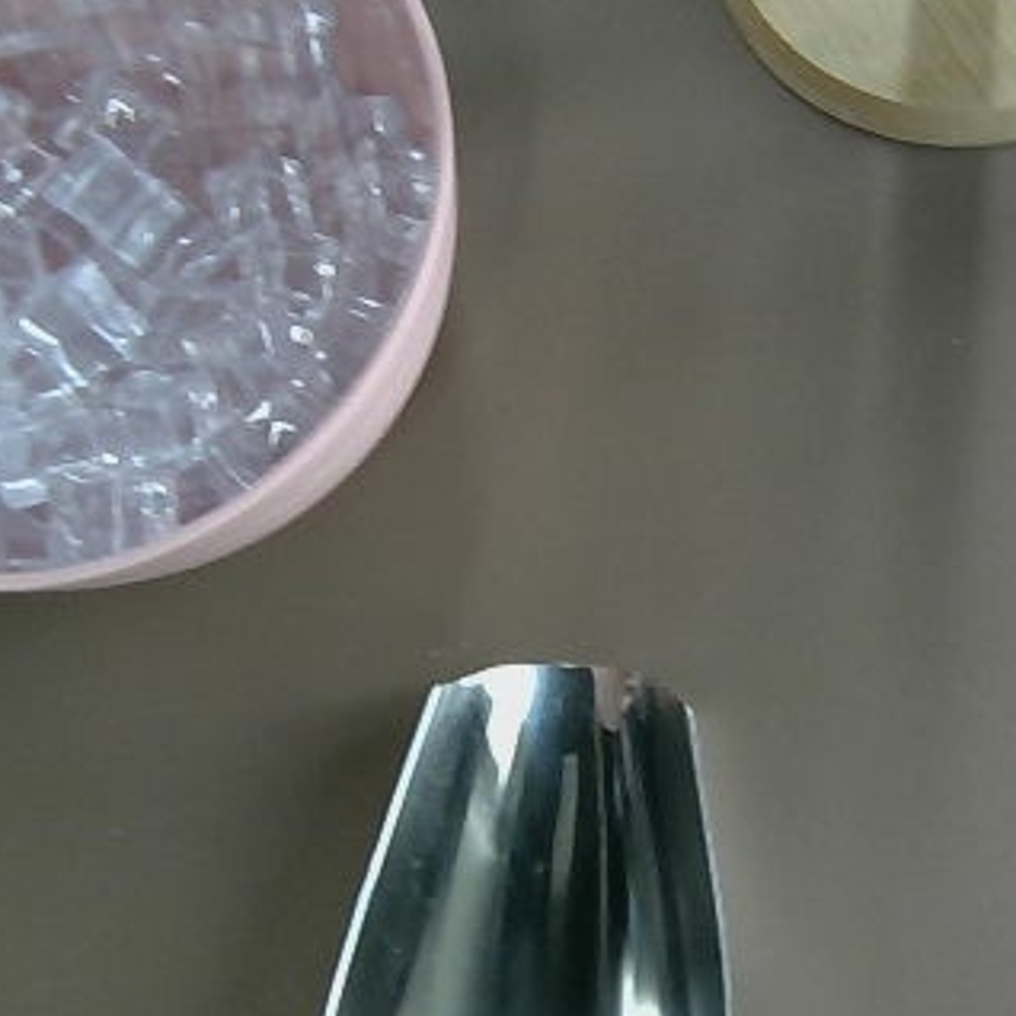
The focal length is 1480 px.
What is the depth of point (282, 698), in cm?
41.4
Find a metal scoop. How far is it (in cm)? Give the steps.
Location: (528, 1011)
Edges: (333, 985), (726, 985)
Apparent size = 726 - 333 = 393 px
Real size: about 9.6 cm
Distance = focal length * real size / apparent size = 1480 * 9.6 / 393 = 36.2 cm
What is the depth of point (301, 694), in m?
0.414
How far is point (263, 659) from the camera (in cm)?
41.7
